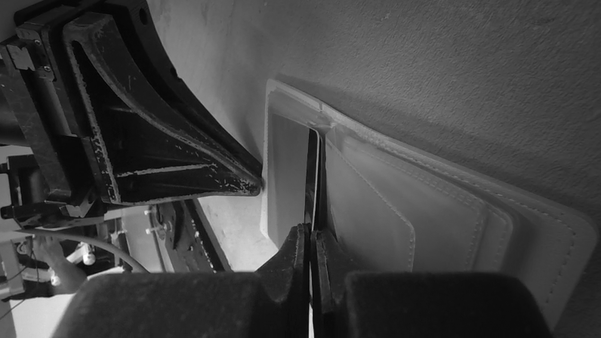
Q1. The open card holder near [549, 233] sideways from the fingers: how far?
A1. 2.5 inches right

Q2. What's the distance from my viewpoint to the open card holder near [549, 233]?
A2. 3.4 inches

